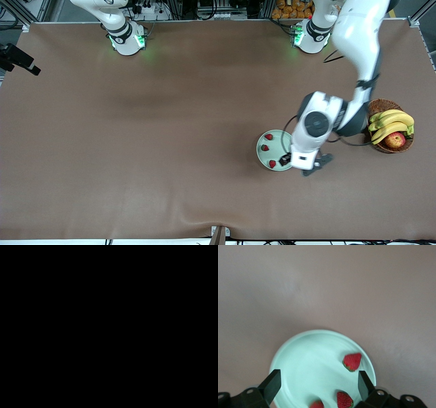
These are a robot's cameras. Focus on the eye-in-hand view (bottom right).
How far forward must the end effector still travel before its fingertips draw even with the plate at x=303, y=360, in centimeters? approximately 10.1 centimeters
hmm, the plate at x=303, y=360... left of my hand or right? left
